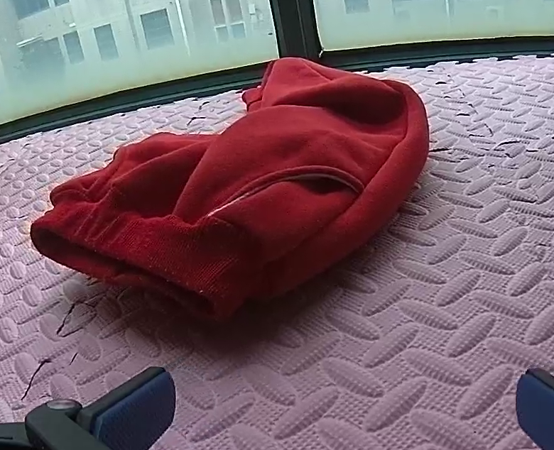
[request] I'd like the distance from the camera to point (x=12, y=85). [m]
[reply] Close to 0.809 metres.
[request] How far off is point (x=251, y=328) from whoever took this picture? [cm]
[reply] Maybe 26.9 centimetres.
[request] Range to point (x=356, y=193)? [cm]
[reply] It's roughly 30.6 centimetres from the lens.
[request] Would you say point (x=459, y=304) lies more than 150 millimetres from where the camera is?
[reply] Yes.
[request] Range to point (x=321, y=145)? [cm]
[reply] Depth: 31.9 centimetres.
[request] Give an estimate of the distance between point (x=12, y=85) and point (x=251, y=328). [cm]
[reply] Around 76.0 centimetres, point to point.
